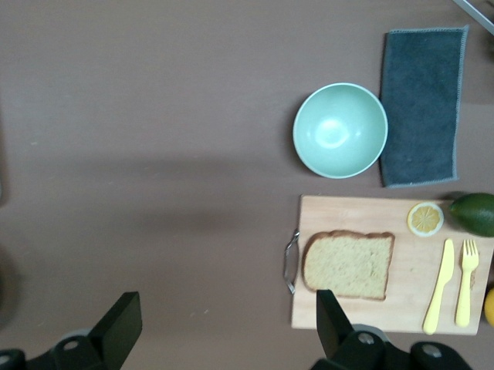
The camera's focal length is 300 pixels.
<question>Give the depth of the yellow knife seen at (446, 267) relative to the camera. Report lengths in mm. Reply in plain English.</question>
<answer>From the lens, the yellow knife seen at (446, 267) is about 501 mm away.</answer>
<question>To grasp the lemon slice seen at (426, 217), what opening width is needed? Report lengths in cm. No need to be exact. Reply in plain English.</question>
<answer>From the image, the width of the lemon slice seen at (426, 217) is estimated at 6 cm.</answer>
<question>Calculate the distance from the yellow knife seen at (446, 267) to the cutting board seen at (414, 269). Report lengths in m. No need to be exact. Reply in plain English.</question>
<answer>The distance from the yellow knife seen at (446, 267) to the cutting board seen at (414, 269) is 0.05 m.</answer>
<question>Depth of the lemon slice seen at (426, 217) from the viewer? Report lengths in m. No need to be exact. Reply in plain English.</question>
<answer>Along the camera's viewing axis, the lemon slice seen at (426, 217) is 0.48 m out.</answer>
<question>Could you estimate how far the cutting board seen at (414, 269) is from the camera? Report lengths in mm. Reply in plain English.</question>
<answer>In this image, the depth of the cutting board seen at (414, 269) is roughly 504 mm.</answer>
